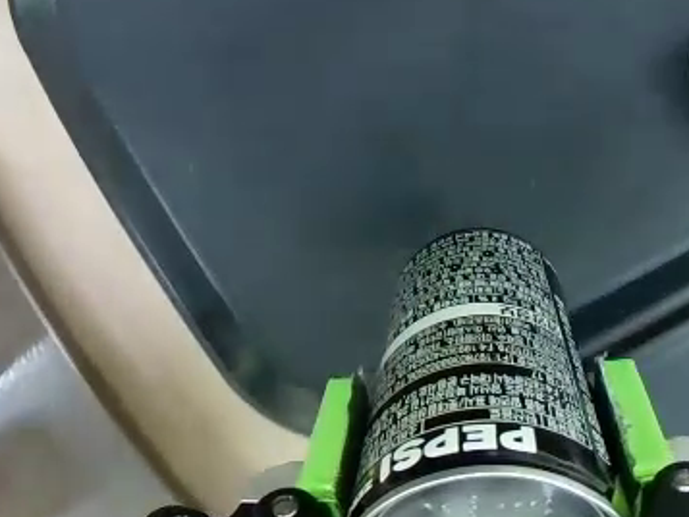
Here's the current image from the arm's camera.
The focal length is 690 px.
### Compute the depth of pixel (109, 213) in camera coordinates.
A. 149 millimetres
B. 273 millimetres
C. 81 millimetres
B

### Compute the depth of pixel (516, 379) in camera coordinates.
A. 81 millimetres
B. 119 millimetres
B

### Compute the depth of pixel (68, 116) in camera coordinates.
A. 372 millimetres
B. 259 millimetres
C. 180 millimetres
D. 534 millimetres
B

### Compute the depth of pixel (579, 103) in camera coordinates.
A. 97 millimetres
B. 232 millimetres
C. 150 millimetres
B

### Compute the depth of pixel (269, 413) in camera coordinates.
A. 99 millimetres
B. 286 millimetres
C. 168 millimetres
B

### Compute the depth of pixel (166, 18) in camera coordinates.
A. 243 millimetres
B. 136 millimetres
A

